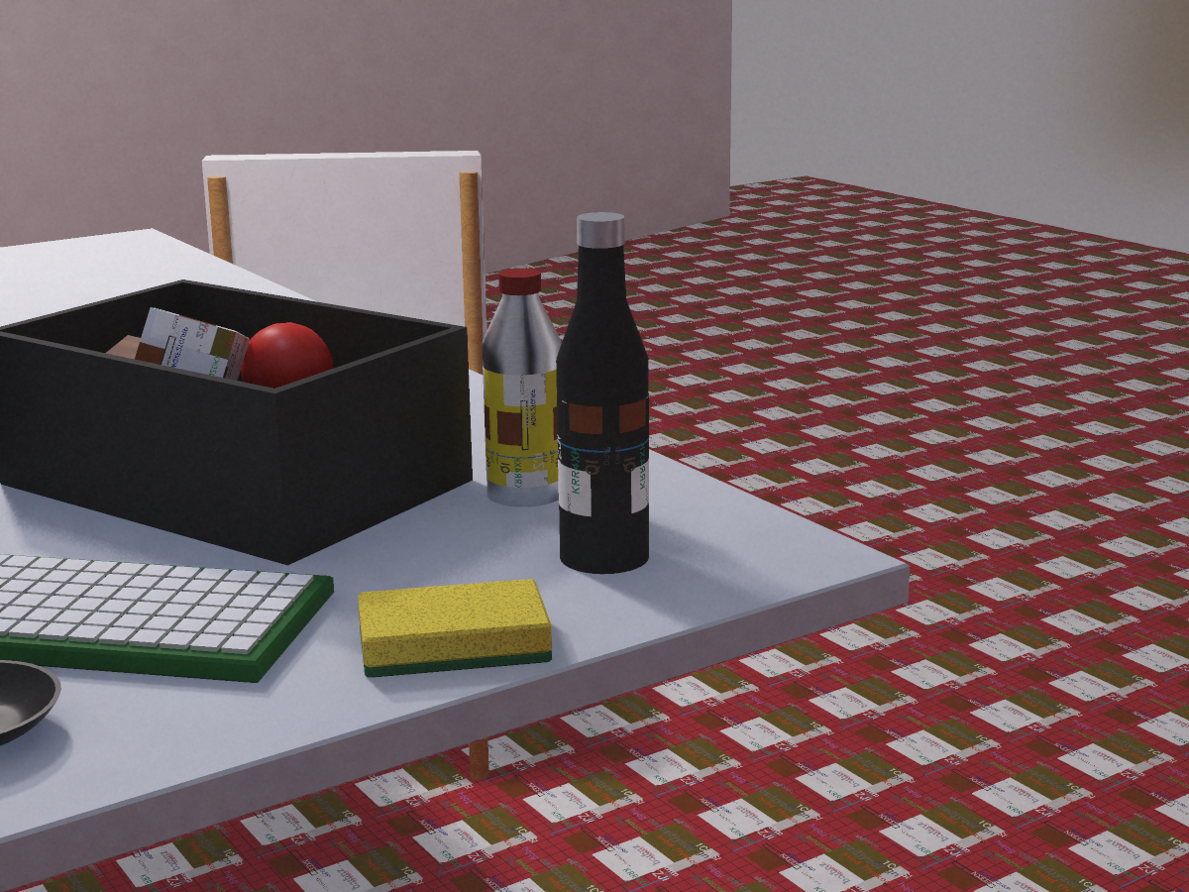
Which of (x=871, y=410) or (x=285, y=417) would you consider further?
(x=871, y=410)

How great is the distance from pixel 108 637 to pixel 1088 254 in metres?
5.24

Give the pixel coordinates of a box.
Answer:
(191,345)

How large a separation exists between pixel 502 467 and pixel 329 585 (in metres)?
0.20

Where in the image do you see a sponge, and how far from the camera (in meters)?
[453,627], 0.992 meters

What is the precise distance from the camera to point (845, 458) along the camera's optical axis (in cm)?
383.7

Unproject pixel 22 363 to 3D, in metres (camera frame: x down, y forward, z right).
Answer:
(-0.060, 1.253, -0.417)

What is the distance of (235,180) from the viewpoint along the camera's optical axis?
8.534 ft

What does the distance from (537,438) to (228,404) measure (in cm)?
22.4

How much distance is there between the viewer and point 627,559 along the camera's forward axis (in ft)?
3.70

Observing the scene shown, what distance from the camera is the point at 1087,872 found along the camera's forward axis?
2.25m

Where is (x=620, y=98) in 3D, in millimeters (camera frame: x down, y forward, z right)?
(-1201, 5944, 91)

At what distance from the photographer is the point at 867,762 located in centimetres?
253.4

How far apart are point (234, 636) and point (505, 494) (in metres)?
0.30

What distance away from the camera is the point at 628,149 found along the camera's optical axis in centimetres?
602.8

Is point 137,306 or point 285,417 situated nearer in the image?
point 285,417

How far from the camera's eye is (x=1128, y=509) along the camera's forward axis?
351.0 centimetres

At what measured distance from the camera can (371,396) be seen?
1.19 m
